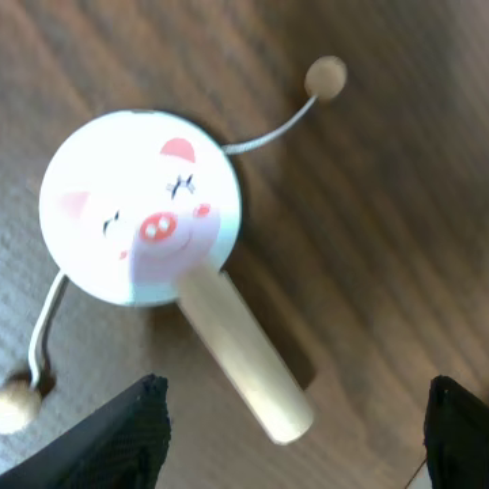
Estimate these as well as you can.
What is the longest measurement of the wooden stick?
A) 3.4 inches B) 5.1 inches C) 7.6 inches D) 2.3 inches
D
Distance, the pig-faced rattle drum at (140,196) to the wooden stick at (212,304)?
A) 4.7 inches B) 1.4 inches C) 0.8 inches D) 2.5 inches
B
Would the wooden stick make it through a 1.2 inches-wide passage?
A) Yes B) No
A
